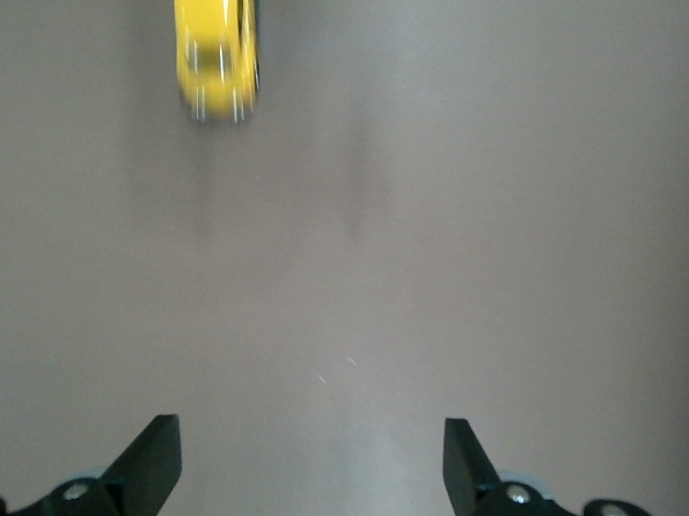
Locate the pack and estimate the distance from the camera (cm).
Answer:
This photo doesn't show any pack.
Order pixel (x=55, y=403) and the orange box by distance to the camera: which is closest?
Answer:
I can't spot any orange box.
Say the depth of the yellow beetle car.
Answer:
24.2 cm
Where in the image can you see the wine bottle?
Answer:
I'd need a view that shows the wine bottle, and this one doesn't.
